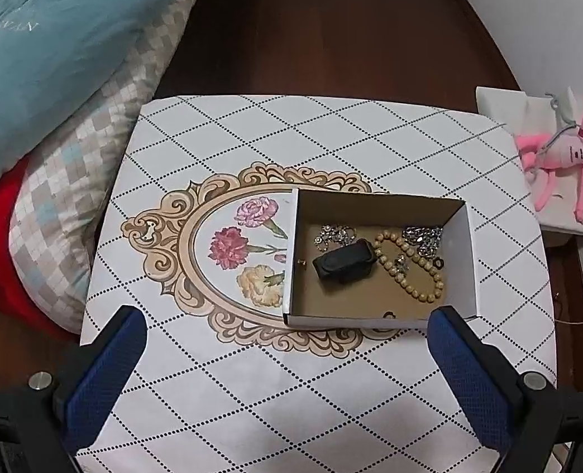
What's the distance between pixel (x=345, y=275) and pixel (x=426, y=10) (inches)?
Best guess: 60.5 inches.
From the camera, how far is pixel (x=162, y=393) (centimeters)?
I'd say 31.2 centimeters.
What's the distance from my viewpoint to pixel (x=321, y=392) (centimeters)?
Approximately 31.7 centimeters.
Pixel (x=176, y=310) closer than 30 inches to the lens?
Yes.
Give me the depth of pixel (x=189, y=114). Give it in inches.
Close to 17.3 inches.
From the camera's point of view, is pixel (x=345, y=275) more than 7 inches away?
Yes.
